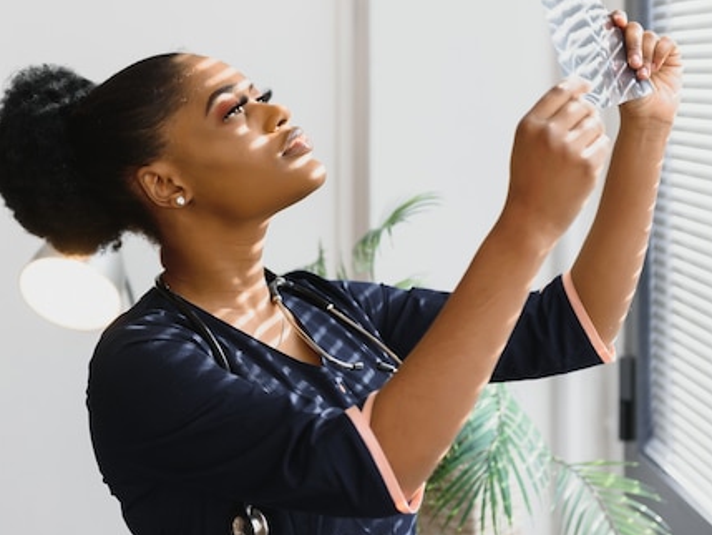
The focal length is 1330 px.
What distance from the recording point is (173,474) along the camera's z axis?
1044 millimetres

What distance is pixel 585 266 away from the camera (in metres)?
1.24

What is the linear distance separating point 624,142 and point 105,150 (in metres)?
0.47

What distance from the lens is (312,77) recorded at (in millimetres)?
2739

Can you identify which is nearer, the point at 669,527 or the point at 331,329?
the point at 331,329

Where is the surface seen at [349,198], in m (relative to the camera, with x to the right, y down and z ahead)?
(-0.01, -0.14, 2.76)

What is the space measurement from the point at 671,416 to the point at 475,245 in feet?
1.80

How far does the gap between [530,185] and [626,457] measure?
68.5 inches

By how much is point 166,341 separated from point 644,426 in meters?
1.61

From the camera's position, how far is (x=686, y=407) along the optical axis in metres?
2.28

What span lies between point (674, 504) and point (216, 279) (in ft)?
4.22

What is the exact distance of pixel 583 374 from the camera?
264 cm

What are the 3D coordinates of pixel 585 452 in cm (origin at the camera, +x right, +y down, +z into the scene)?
(46, 37, 268)

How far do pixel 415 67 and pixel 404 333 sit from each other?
135cm

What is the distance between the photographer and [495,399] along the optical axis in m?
2.21

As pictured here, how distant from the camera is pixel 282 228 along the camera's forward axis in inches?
109

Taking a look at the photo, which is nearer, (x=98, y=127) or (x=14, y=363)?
(x=98, y=127)

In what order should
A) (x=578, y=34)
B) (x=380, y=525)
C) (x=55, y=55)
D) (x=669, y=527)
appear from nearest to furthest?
(x=578, y=34), (x=380, y=525), (x=669, y=527), (x=55, y=55)

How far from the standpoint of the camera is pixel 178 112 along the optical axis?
3.85 feet

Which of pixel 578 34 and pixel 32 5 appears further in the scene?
pixel 32 5

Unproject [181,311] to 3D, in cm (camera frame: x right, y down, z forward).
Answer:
(-15, 4, 117)

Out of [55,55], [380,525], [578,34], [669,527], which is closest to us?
[578,34]

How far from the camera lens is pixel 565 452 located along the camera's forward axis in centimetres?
267
